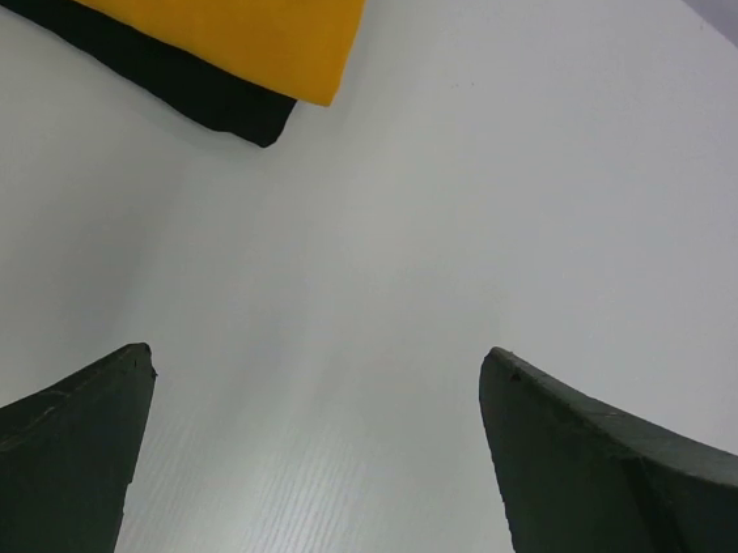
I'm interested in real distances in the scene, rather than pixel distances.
The Euclidean distance from the spot at pixel <516, 45> to the spot at pixel <613, 220> measures 150 mm.
In the comparison between the spot at pixel <46, 352> and the spot at pixel <193, 161>, the closer to the camera is the spot at pixel <46, 352>.
From the viewpoint of this photo, the spot at pixel <162, 234> is 299 mm away.
